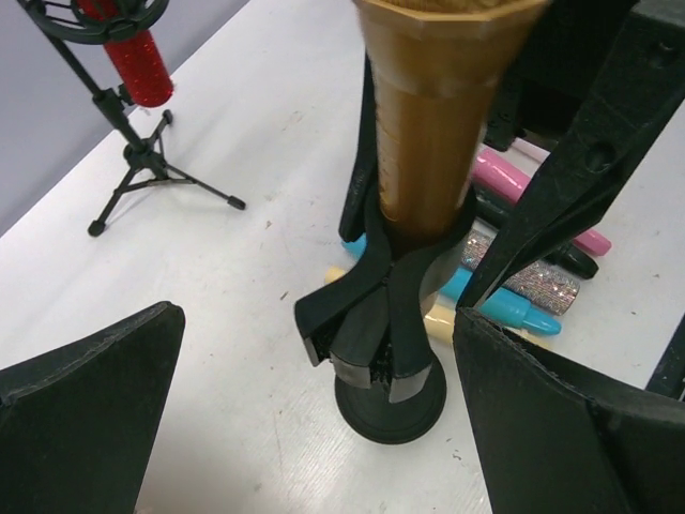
- Given pixel (171, 206) and pixel (96, 403), return the one farther from the camera. Reply in plain English.
- In this photo, of pixel (171, 206) and pixel (96, 403), the more distant one is pixel (171, 206).
- How far into the scene is pixel (34, 401), counting from the camera? Round it. Reply in plain English.
- From the viewpoint of this photo, pixel (34, 401) is 3 inches away.
- Which of pixel (147, 141) and pixel (577, 224) is at the greater distance from the camera? Reply in plain English.
- Between pixel (147, 141) and pixel (577, 224), the more distant from the lens is pixel (147, 141).
- In this picture, how far from the camera is pixel (598, 443)? Round it. Reply in plain English.
- Pixel (598, 443) sits 3 inches from the camera.
- How far is pixel (599, 295) from me, looking through this camera? Round it. Reply in plain English.
- The distance from the camera to pixel (599, 295) is 19 inches.
